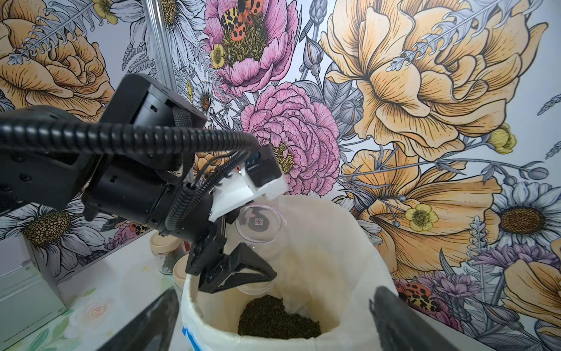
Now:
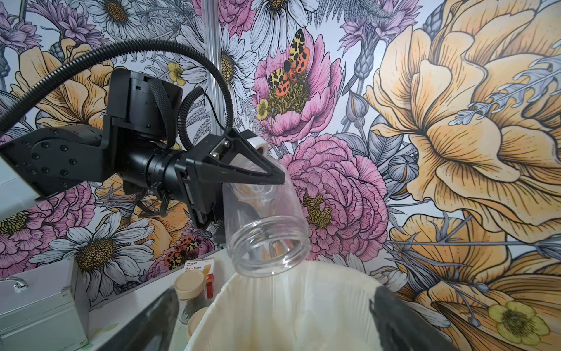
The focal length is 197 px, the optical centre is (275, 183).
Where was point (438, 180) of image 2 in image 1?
[377, 119]
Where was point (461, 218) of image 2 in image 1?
[391, 149]
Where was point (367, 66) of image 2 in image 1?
[322, 11]
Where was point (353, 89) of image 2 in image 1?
[309, 35]
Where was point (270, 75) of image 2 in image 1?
[223, 15]
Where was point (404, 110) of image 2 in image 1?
[353, 57]
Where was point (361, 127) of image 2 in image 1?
[317, 74]
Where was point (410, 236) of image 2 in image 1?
[356, 169]
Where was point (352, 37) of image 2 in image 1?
out of view
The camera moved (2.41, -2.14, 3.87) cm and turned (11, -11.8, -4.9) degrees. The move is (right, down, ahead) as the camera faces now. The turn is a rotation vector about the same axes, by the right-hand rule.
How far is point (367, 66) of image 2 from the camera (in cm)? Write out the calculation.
Match in image 1: (322, 11)
Lens distortion: small, but non-square pixels can throw off triangulation
Depth ~ 38.8 cm
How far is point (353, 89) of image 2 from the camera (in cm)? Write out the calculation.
Match in image 1: (309, 35)
Lens distortion: small, but non-square pixels can throw off triangulation
Depth ~ 41.4 cm
